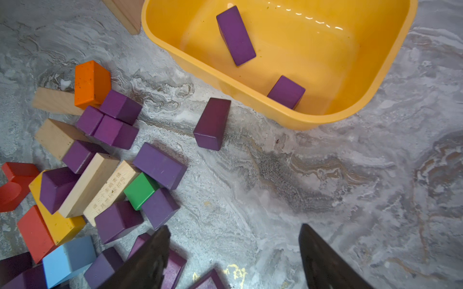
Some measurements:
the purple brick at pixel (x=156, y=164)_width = 3.1 centimeters
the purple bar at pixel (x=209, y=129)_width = 3.3 centimeters
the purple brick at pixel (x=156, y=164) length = 6.3 centimeters
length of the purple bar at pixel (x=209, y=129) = 6.3 centimeters
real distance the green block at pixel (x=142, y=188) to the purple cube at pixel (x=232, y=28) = 21.7 centimeters
